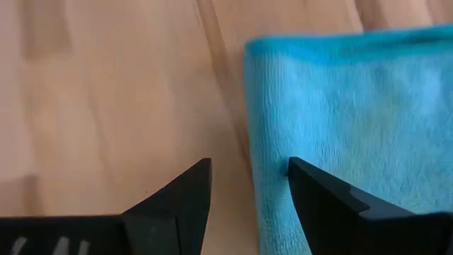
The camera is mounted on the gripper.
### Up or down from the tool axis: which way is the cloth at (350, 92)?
up

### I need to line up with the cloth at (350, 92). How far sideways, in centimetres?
right 5.9 centimetres

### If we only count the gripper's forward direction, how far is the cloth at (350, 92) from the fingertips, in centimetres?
3.7 centimetres

